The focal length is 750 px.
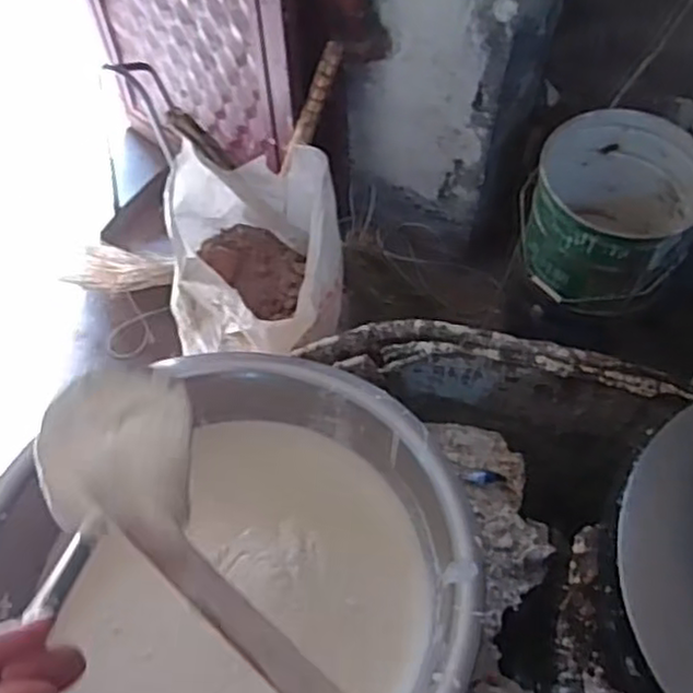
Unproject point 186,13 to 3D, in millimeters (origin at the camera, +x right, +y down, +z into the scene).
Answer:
(-348, -723, 1677)

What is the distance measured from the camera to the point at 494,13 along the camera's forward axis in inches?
54.13

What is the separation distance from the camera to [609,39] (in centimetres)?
152.0

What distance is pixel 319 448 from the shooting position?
0.890 metres

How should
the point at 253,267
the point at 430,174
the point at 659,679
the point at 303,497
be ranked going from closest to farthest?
1. the point at 659,679
2. the point at 303,497
3. the point at 253,267
4. the point at 430,174

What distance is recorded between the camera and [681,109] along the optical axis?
4.729ft

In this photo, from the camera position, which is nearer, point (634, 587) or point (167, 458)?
point (167, 458)

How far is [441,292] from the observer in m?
1.962

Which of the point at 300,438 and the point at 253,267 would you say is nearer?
the point at 300,438

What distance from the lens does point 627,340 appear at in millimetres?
1817

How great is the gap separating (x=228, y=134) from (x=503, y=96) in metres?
0.691

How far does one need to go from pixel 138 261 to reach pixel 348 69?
696 millimetres

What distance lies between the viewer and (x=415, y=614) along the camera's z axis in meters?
0.768

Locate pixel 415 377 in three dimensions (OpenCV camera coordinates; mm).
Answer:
(101, 47, 1075)

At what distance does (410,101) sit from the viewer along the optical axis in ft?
5.384

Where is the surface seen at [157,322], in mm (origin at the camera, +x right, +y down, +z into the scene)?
(-465, -53, 1866)

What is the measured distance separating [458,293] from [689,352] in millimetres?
582

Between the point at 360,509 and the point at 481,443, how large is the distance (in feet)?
0.710

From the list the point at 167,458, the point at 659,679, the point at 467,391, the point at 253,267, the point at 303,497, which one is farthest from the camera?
the point at 253,267

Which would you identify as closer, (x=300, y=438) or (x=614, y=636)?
(x=614, y=636)

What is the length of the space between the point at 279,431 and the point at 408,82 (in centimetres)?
99.3

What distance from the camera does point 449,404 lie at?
1112 millimetres

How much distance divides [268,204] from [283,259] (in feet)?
0.678
